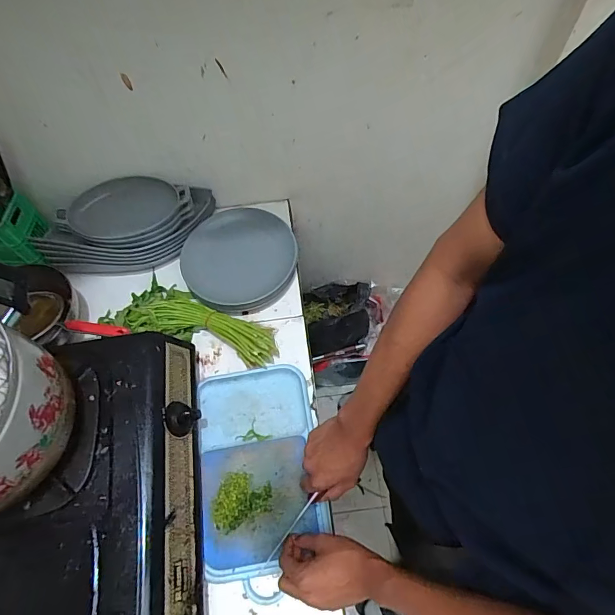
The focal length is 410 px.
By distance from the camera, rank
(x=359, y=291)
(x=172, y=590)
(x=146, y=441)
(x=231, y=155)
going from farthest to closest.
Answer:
1. (x=359, y=291)
2. (x=231, y=155)
3. (x=146, y=441)
4. (x=172, y=590)

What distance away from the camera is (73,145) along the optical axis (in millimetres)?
737

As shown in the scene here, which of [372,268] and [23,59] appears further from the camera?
[372,268]

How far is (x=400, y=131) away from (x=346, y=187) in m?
0.173

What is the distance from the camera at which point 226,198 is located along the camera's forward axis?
2.927 feet

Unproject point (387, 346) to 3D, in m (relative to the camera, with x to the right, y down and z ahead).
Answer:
(0.095, 0.046, 0.480)

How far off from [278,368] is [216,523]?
0.255 m

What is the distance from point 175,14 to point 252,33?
4.45 inches

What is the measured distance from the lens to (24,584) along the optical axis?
0.491 meters

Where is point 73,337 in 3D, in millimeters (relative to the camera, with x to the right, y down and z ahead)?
(-415, 54, 718)

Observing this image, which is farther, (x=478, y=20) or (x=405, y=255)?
(x=405, y=255)

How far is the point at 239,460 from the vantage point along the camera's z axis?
0.636 metres

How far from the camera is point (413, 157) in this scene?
900 millimetres

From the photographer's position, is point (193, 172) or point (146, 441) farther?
point (193, 172)

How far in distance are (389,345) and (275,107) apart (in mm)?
487

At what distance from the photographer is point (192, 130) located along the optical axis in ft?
2.379

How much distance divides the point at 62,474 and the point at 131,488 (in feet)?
0.315

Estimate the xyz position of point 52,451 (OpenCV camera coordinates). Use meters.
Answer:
(-0.319, 0.181, 0.507)

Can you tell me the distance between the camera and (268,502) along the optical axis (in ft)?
1.995

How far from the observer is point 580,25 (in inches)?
23.52

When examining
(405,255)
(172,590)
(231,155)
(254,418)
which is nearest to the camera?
(172,590)

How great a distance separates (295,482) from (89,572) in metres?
0.283

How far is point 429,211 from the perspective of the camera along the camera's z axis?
1.088 meters
